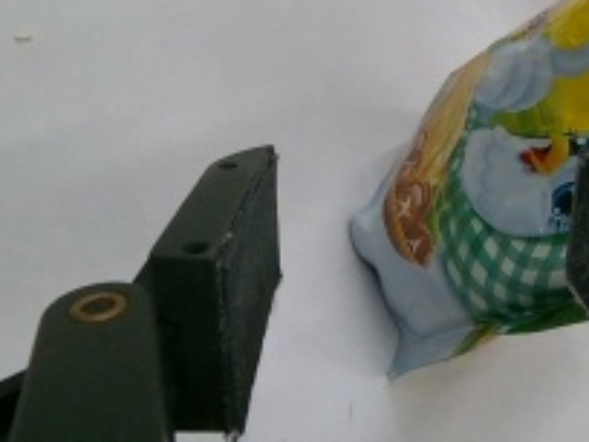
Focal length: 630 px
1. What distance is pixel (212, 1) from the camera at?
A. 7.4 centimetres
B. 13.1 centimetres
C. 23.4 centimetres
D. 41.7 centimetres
C
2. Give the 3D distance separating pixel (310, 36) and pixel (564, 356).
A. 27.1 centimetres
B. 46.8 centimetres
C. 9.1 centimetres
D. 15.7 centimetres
D
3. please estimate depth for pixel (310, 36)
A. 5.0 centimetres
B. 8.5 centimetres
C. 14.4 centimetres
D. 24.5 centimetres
D
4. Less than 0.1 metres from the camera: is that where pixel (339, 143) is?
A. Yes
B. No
B
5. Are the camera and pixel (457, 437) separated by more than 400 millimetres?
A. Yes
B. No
B
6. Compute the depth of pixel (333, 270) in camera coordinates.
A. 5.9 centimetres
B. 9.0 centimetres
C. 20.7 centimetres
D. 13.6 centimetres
C
